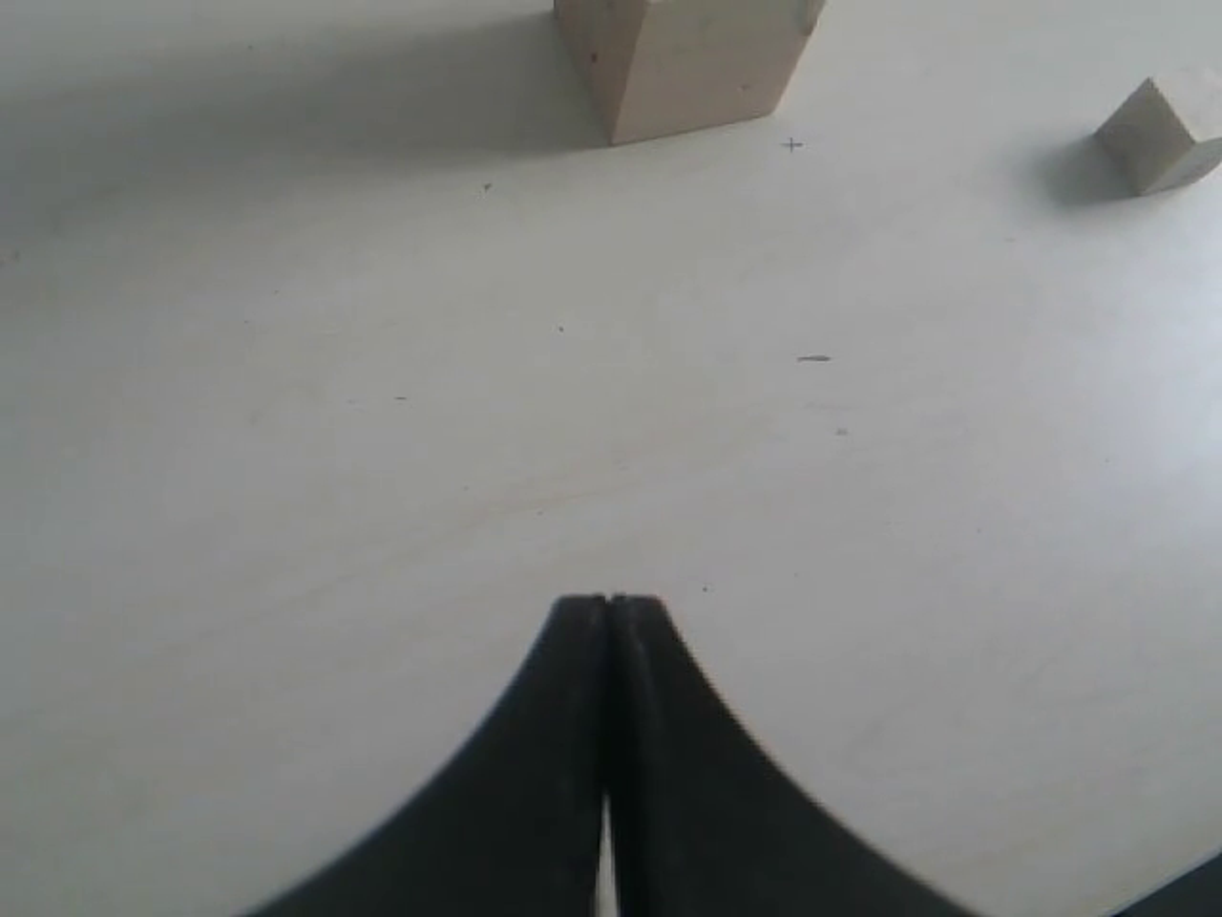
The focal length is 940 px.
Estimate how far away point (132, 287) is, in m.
0.345
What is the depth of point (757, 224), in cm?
39.7
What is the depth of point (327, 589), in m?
0.314
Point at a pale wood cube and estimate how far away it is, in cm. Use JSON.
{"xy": [1165, 134], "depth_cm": 41.2}
